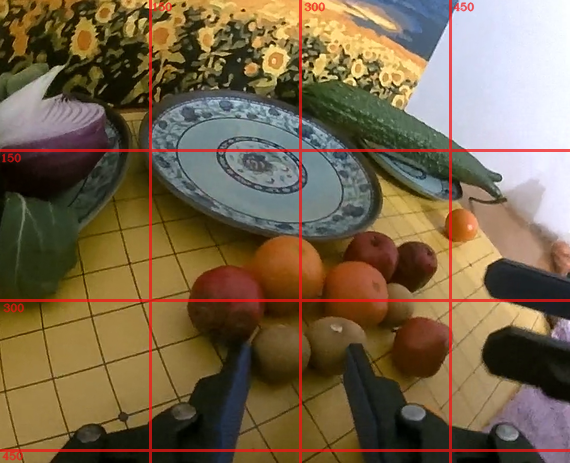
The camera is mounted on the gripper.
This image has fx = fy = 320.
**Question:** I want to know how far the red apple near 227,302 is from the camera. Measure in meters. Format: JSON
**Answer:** {"value_m": 0.114}

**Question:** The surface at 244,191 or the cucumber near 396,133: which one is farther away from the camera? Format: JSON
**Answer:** {"value": "cucumber near 396,133"}

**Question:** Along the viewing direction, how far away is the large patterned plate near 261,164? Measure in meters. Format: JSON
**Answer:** {"value_m": 0.224}

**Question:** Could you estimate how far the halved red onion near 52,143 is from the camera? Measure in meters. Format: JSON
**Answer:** {"value_m": 0.102}

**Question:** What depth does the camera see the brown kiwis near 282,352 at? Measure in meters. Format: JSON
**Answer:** {"value_m": 0.116}

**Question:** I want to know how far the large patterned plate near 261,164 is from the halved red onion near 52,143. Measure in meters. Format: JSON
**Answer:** {"value_m": 0.144}

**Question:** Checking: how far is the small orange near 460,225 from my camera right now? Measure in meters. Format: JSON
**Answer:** {"value_m": 0.254}

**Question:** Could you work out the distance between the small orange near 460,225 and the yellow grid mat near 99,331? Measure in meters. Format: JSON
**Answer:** {"value_m": 0.277}

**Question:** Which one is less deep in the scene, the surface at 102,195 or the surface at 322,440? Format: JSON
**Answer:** {"value": "surface at 322,440"}

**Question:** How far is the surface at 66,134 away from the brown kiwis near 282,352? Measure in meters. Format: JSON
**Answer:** {"value_m": 0.127}

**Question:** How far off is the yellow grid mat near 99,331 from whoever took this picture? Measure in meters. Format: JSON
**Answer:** {"value_m": 0.111}

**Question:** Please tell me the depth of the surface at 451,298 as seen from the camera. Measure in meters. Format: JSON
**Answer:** {"value_m": 0.210}

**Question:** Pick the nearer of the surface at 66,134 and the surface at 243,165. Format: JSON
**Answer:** {"value": "surface at 66,134"}

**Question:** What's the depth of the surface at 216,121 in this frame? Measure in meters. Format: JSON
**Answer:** {"value_m": 0.243}

